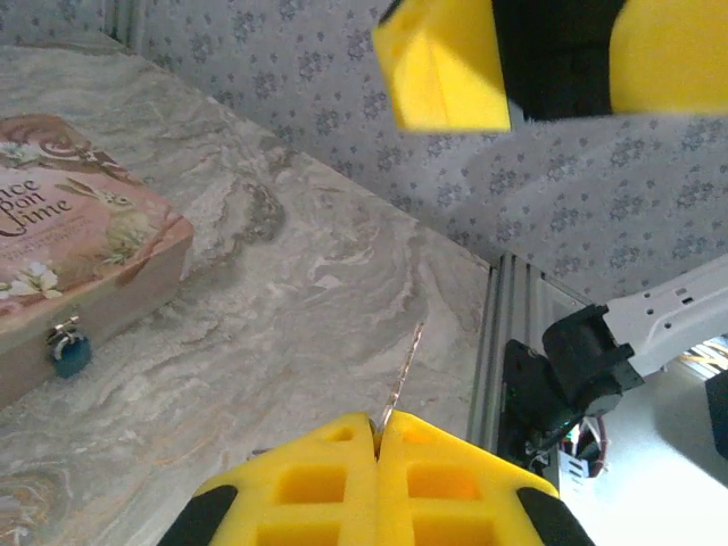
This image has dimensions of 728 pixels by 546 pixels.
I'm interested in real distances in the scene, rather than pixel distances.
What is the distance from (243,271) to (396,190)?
1.182ft

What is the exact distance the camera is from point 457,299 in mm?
607

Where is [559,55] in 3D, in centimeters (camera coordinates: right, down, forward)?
(6.6, -7.6, 15.5)

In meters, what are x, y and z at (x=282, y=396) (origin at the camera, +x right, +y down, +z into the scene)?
(-0.077, 0.109, 0.397)

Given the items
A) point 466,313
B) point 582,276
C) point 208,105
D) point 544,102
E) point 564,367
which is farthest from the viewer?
point 582,276

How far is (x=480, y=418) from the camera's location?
0.482 m

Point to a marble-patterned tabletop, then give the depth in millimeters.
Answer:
(296, 296), 485 millimeters

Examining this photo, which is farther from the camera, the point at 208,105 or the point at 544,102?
the point at 208,105

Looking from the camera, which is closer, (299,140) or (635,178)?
(635,178)

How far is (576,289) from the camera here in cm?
76.2

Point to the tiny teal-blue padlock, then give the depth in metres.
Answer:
[71,354], 0.306 metres

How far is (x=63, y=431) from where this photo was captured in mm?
306

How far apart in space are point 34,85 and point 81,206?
1.050 feet

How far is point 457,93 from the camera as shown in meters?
0.134

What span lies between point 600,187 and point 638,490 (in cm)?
40.8

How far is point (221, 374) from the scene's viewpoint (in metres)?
0.386

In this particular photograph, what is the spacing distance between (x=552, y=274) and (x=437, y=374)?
14.61 inches

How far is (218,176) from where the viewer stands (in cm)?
56.2

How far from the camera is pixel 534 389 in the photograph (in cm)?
47.8

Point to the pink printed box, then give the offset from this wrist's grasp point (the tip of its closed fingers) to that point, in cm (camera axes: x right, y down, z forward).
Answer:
[108, 298], offset (-18.8, -1.7, 22.4)
